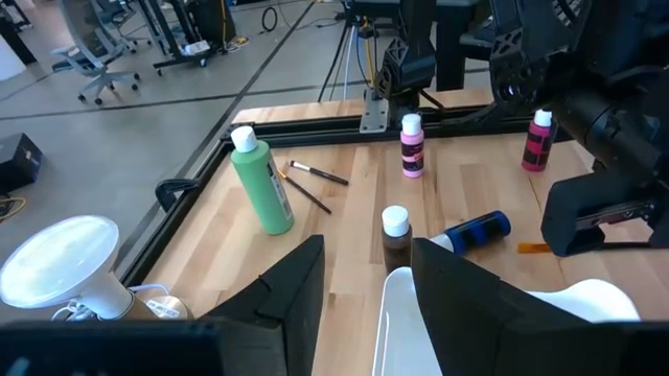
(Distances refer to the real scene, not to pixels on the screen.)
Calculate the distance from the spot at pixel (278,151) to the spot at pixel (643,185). 55.8 centimeters
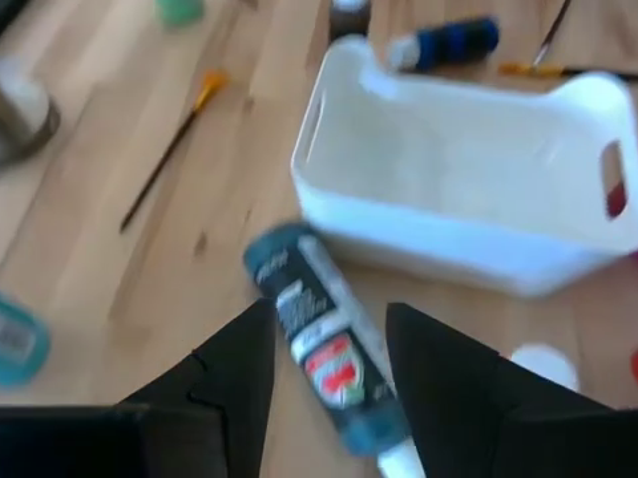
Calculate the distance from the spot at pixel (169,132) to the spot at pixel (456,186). 24.1 centimeters
